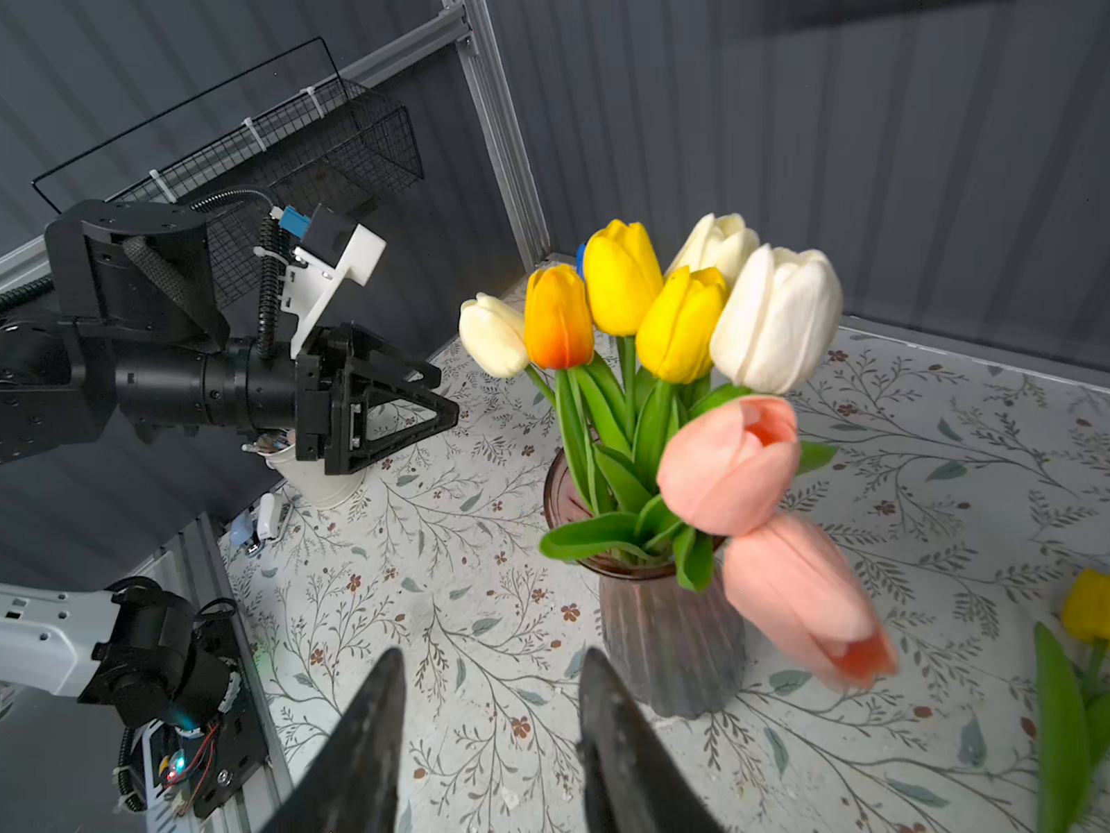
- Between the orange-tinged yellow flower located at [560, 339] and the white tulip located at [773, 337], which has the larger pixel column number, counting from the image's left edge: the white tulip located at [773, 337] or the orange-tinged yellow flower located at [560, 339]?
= the white tulip
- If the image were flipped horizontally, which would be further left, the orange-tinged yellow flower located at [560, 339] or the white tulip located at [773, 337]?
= the white tulip
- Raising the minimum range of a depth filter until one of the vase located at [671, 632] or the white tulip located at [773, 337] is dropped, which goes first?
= the white tulip
